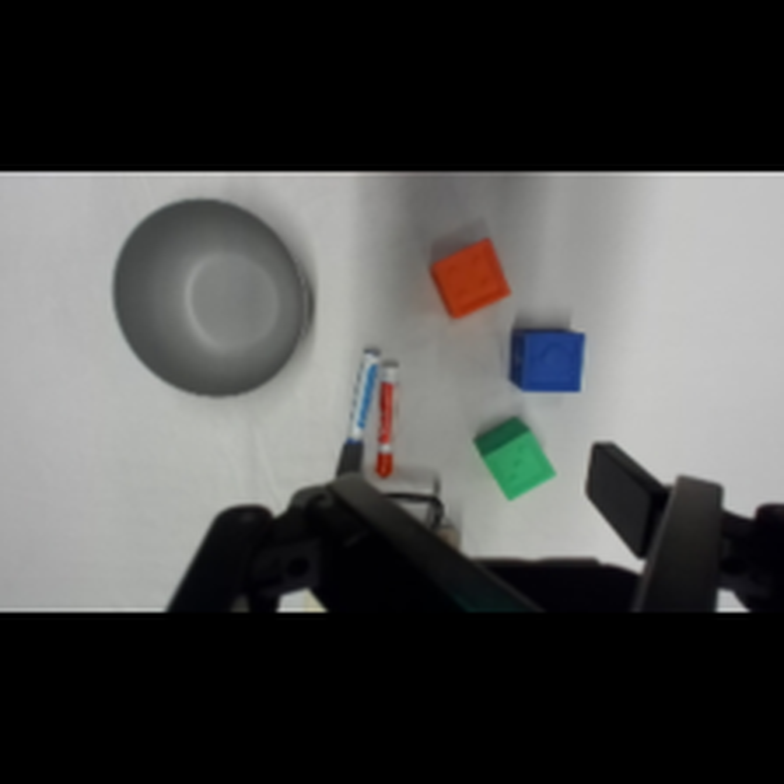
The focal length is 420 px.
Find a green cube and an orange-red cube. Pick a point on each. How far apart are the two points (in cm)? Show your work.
Green cube: pixel (512, 453), depth ≈ 41.0 cm
Orange-red cube: pixel (470, 278), depth ≈ 38.2 cm
Difference in the image plane ≈ 16.8 cm
Depth difference = 41.0 − 38.2 = 2.8 cm
Straight-line distance = √(difference in the image plane² + depth difference²) = √(16.8² + 2.8²) = 17.0 cm
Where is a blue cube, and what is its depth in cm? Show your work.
Pixel: (544, 362)
Opposite edges: (512, 360), (582, 360)
Size in the image = 582 − 512 = 70 px
Physical size ≈ 6.2 cm
Distance from the camera = focal length × physical size ÷ size in the image = 420 × 6.2 ÷ 70 = 37.2 cm
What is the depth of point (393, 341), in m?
0.44
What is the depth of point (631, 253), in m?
0.42
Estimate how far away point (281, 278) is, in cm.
42.9
